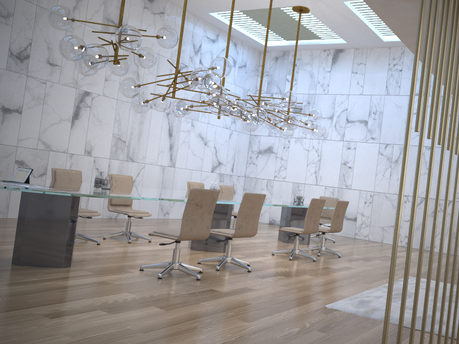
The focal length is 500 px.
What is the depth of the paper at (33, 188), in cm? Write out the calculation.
Edge pixels: (18, 185), (54, 190)
Real size ≈ 34.0 cm
Size in the image = √((54 - 18)² + (190 - 185)²) = 36 px
Distance from the camera = focal length × real size / size in the image = 500 × 34.0 / 36 = 472.2 cm
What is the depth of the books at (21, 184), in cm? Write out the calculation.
Edge pixels: (6, 183), (37, 185)
Real size ≈ 29.3 cm
Size in the image = √((37 - 6)² + (185 - 183)²) = 31 px
Distance from the camera = focal length × real size / size in the image = 500 × 29.3 / 31 = 472.6 cm
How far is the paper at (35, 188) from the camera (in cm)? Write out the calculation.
Edge pixels: (18, 185), (53, 190)
Real size ≈ 32.9 cm
Size in the image = √((53 - 18)² + (190 - 185)²) = 35 px
Distance from the camera = focal length × real size / size in the image = 500 × 32.9 / 35 = 470.0 cm
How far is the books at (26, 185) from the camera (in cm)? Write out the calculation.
Edge pixels: (3, 183), (44, 187)
Real size ≈ 39.1 cm
Size in the image = √((44 - 3)² + (187 - 183)²) = 41 px
Distance from the camera = focal length × real size / size in the image = 500 × 39.1 / 41 = 476.8 cm
